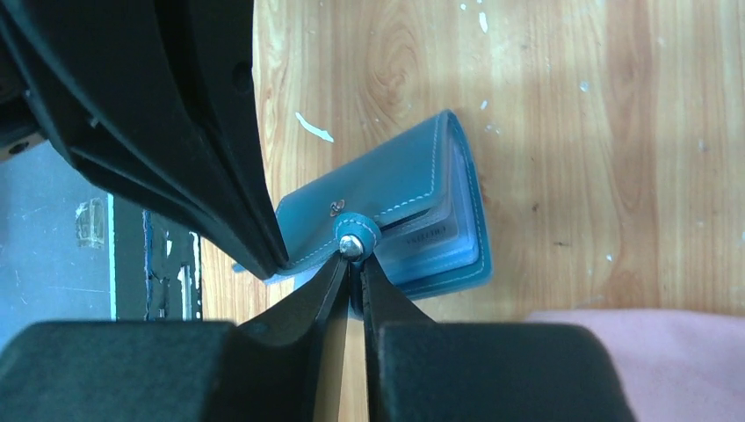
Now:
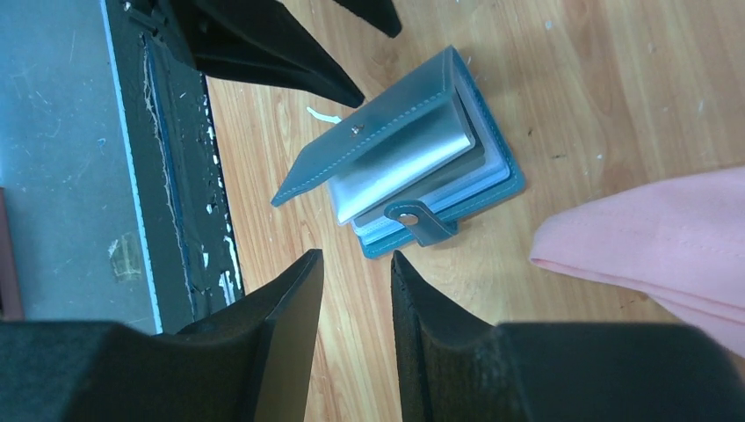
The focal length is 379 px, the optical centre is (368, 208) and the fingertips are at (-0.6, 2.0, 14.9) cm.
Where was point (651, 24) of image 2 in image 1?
[708, 117]
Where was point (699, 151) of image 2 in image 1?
[730, 285]
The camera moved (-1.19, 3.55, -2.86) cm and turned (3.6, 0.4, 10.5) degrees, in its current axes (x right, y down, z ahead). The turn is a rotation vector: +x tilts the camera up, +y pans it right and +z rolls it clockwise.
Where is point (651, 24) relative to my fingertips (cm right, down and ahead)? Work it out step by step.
Same point in image 1: (708, 117)
Lens distortion: small
With the camera's turn undone = (708, 117) rotated by (-3.6, -0.4, -10.5) degrees = (678, 84)
Shift in y = 84 − 24 = 60 px
Pixels from centre = 84 − 208 = -124 px
Depth = (focal length × move down − pixels from centre × move ahead) ÷ shift = (379 × 3.55 − (-124) × (-2.86)) ÷ 60 = (1345.45 − 354.64) ÷ 60 = 990.81 ÷ 60 = 16.5 cm
Right of the camera ≈ 12.4 cm
Down from the camera ≈ -8.2 cm
Offset = (right, down, depth) − fingertips = (12.4, -8.2, 16.5) − (-0.6, 2.0, 14.9) = (13.0, -10.2, 1.6) cm
Between the fingers? no
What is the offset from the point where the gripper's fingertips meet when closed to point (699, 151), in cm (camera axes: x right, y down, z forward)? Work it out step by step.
Same point in image 1: (730, 285)
Lens distortion: small
With the camera's turn undone = (730, 285) rotated by (-3.6, -0.4, -10.5) degrees = (738, 242)
Shift in y = 242 − 151 = 91 px
Pixels from centre = 242 − 208 = 34 px
Depth = (focal length × move down − pixels from centre × move ahead) ÷ shift = (379 × 3.55 − 34 × (-2.86)) ÷ 91 = (1345.45 − (-97.24)) ÷ 91 = 1442.69 ÷ 91 = 15.9 cm
Right of the camera ≈ 14.1 cm
Down from the camera ≈ -2.4 cm
Offset = (right, down, depth) − fingertips = (14.1, -2.4, 15.9) − (-0.6, 2.0, 14.9) = (14.7, -4.4, 1.0) cm
Between the fingers? no
